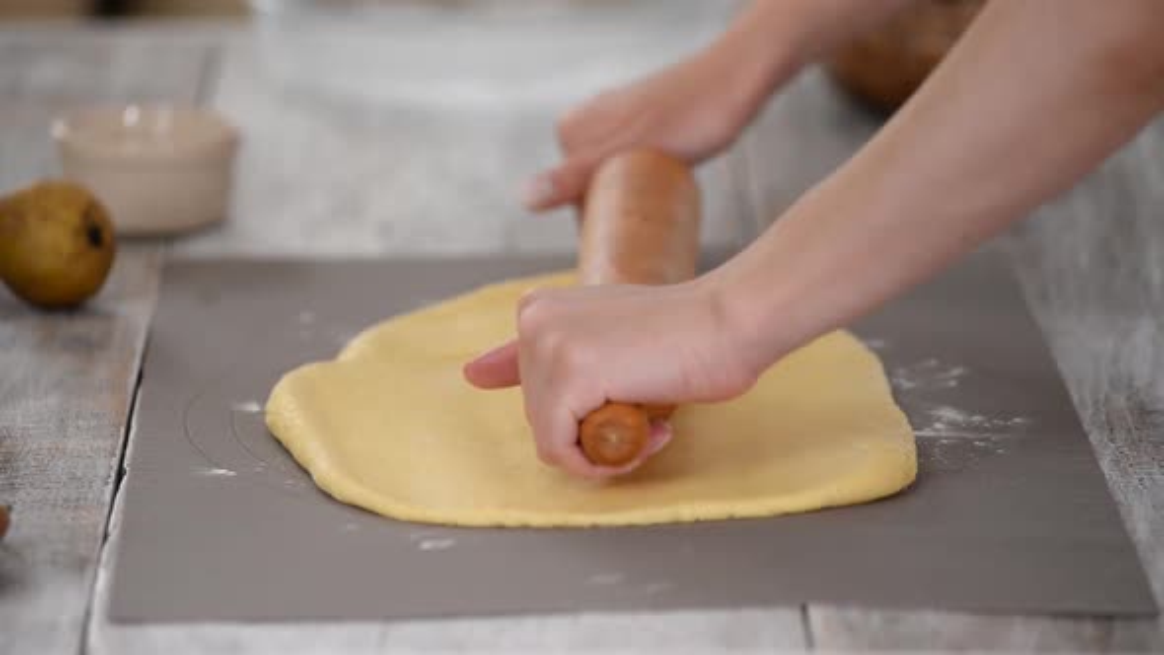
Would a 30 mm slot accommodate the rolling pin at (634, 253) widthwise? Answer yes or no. no
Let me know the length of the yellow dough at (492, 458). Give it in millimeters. 315 mm
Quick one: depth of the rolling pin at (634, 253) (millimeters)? 1413 mm
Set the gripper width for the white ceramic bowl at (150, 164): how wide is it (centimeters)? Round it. 11 cm
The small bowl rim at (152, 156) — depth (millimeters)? 1613 mm
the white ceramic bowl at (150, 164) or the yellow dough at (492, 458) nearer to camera the yellow dough
